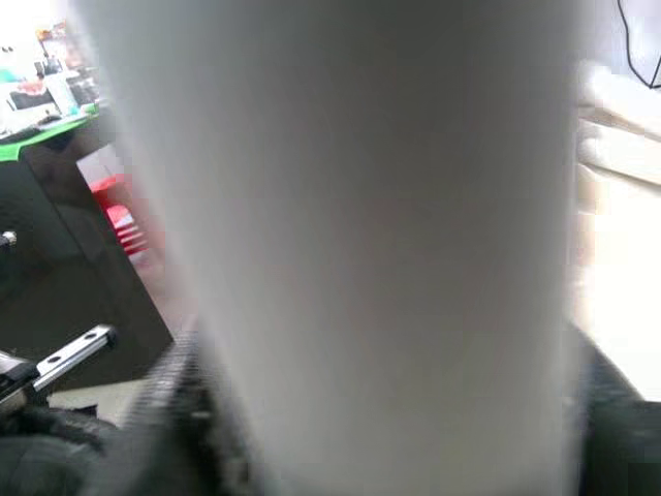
From where the picture was taken, the metal rail at <62, 353> is about 0.189 m away.
Looking through the camera, the white tube at <362, 237> is about 0.045 m away.
Between the point at <72, 370> and the point at <493, 288>, the one that lies farther from the camera is the point at <72, 370>.
Along the optical axis, the point at <49, 471> lies beyond the point at <234, 198> by 0.104 m.
The distance separating the white tube at <362, 237> and the metal rail at <62, 353> is roughly 0.198 m.
Seen from the camera, the point at <538, 241> lies at a depth of 0.047 m.
In this photo, of the point at <100, 331> and the point at <373, 42>, the more distant one is the point at <100, 331>.
The distance separating the point at <72, 370> and the point at <234, 198> is roughly 0.183 m.
